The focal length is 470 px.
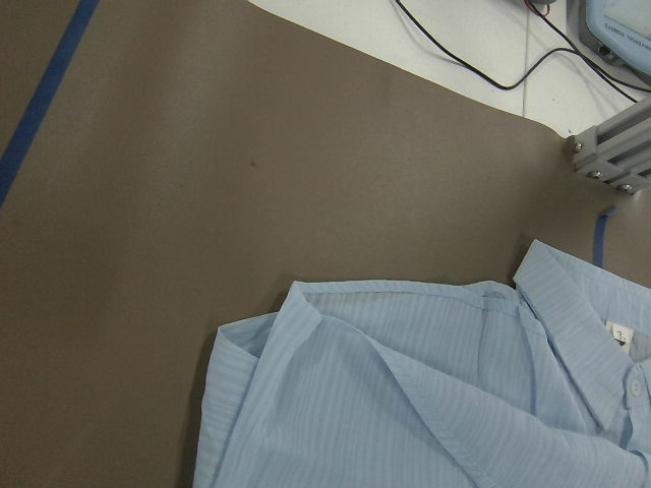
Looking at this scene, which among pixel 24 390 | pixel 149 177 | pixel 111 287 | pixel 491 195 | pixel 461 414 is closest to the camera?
pixel 24 390

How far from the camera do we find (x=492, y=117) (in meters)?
0.372

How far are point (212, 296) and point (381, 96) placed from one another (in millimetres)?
189

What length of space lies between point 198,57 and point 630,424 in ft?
1.275

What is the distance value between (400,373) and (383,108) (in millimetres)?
184

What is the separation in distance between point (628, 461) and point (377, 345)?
0.667 feet

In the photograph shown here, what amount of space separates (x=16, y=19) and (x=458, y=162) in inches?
11.55

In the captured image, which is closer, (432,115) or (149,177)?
(149,177)

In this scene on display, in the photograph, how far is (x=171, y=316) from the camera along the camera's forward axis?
0.252 meters

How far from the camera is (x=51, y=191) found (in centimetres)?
24.9

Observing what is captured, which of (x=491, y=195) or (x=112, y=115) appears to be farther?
(x=491, y=195)

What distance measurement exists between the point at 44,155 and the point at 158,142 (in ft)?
0.194

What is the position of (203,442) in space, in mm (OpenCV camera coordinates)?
(-62, 100, 240)

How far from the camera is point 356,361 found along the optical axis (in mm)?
280

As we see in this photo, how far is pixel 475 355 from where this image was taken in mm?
309

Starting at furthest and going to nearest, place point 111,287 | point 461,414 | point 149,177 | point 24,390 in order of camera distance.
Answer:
1. point 461,414
2. point 149,177
3. point 111,287
4. point 24,390

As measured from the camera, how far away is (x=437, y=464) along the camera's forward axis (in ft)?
0.917

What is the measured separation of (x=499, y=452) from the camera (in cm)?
29.5

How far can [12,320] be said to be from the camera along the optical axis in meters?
0.227

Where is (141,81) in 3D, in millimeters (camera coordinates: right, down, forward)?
(-110, -99, 283)

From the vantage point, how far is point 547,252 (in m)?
0.345

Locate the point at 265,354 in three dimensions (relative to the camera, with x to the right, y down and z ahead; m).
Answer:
(-0.033, 0.060, 0.263)

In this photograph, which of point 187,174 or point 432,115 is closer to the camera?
point 187,174
